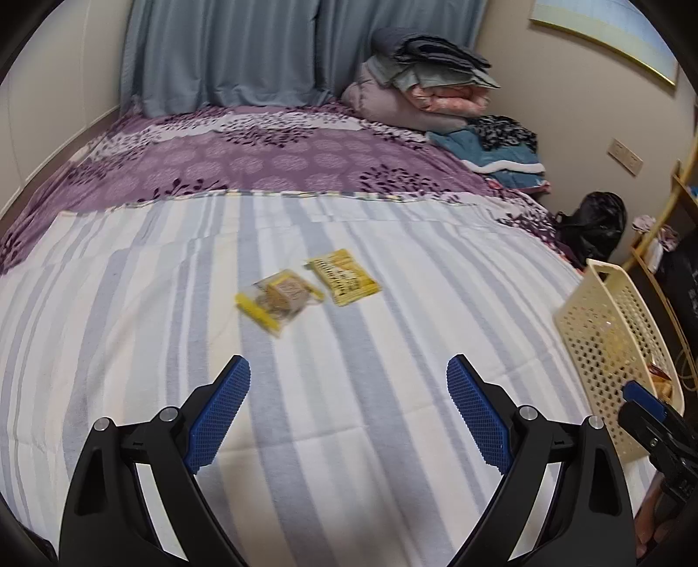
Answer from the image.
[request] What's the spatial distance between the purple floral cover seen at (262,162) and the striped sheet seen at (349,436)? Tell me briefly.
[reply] About 25.8 inches, straight-line.
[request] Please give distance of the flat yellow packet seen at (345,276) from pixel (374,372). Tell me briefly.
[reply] Close to 4.2 inches.
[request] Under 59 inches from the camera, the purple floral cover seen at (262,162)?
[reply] Yes
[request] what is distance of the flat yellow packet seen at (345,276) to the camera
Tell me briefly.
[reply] I'd say 11.1 inches.
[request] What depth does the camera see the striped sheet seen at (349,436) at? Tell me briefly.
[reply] I'd say 7.0 inches.
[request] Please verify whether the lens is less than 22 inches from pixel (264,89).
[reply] No
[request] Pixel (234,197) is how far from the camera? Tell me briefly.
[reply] 19.0 inches from the camera.
